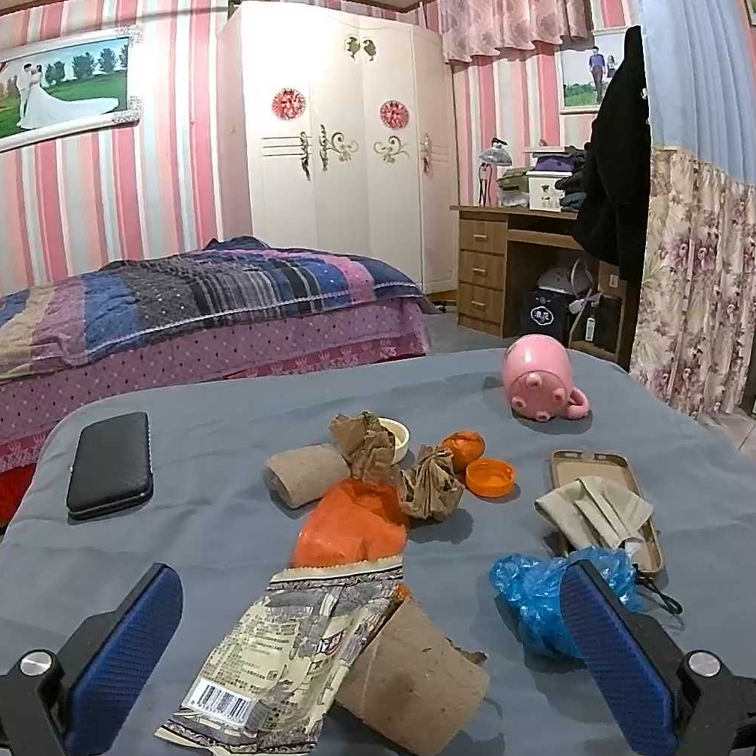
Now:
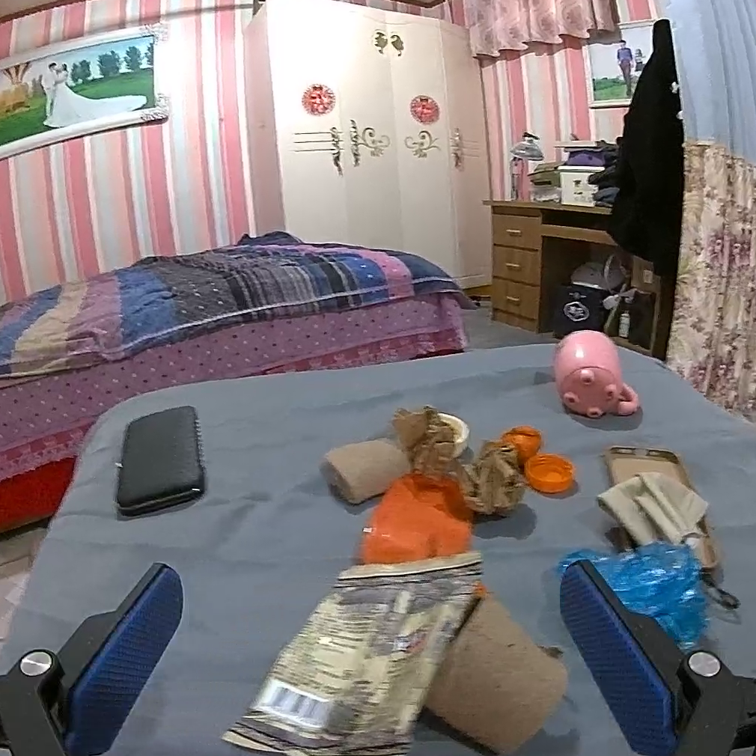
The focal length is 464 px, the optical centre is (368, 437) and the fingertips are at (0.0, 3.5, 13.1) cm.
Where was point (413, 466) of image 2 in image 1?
[351, 471]
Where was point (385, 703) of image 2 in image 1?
[302, 704]
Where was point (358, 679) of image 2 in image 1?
[281, 680]
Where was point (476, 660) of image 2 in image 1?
[390, 664]
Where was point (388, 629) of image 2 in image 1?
[311, 631]
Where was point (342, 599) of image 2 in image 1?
[271, 602]
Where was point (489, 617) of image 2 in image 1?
[406, 621]
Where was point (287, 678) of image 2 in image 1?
[215, 677]
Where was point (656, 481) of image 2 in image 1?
[597, 485]
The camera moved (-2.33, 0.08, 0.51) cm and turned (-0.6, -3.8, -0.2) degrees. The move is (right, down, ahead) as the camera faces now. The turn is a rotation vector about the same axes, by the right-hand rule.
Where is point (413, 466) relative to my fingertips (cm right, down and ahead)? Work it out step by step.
Match in image 1: (351, 471)
Lens distortion: small
Corrected for the turn = (351, 471) rotated by (0.6, 3.8, 0.2) degrees = (382, 466)
Parallax in x = 382 - 413 = -31 px
Pixels from centre = 382 - 368 = 14 px
Depth = (focal length * move right - pixels from centre * move ahead) / parallax = (464 * (-2.33) - 14 * 0.51) / (-31) = (-1081.12 - 7.14) / (-31) = -1088.26 / (-31) = 35.1 cm
Right of the camera = (x - centre x) * depth / focal length = (413 - 368) * 35.1 / 464 = 3.4 cm
Down from the camera = (y - centre y) * depth / focal length = (466 - 437) * 35.1 / 464 = 2.2 cm
Offset = (right, down, depth) - fingertips = (3.4, 2.2, 35.1) - (0.0, 3.5, 13.1) = (3.4, -1.3, 22.0) cm
Would closing now pinch that exact spot? no
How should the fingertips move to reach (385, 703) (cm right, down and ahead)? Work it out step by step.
Match in image 1: (302, 704)
Lens distortion: too large to triangulate
Depth by eye ~ 16.3 cm
Right of the camera ~ 0.7 cm
Down from the camera ~ 10.6 cm
Offset = (right, down, depth) - fingertips = (0.7, 10.6, 16.3) - (0.0, 3.5, 13.1) = (0.7, 7.1, 3.2) cm
Would closing now pinch that exact spot? no
